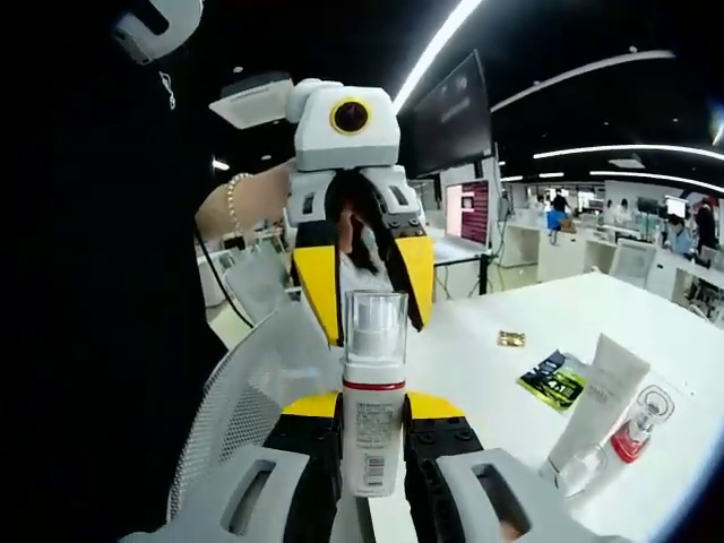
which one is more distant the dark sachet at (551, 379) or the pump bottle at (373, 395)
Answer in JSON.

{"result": "dark sachet"}

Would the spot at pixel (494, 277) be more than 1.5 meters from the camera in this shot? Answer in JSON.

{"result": true}

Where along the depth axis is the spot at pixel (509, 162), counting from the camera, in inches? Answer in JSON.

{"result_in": 169.6}

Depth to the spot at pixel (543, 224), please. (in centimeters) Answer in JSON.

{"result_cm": 254.0}

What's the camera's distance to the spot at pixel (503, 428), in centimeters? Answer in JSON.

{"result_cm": 25.1}

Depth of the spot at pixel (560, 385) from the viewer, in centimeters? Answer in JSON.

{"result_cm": 28.8}

